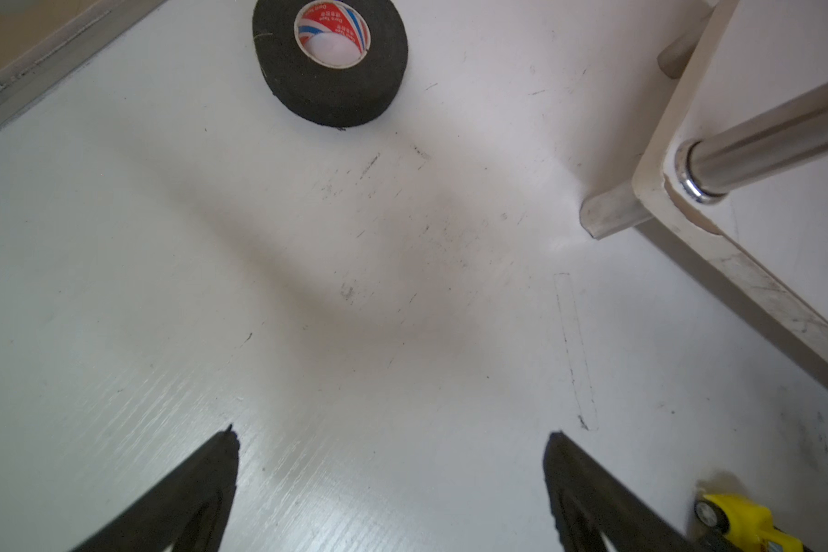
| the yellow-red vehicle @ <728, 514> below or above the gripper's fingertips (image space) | below |
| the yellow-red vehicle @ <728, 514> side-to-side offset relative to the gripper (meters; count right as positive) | 0.193 |
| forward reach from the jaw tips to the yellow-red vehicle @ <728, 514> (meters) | 0.036 |
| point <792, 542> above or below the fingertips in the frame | below |
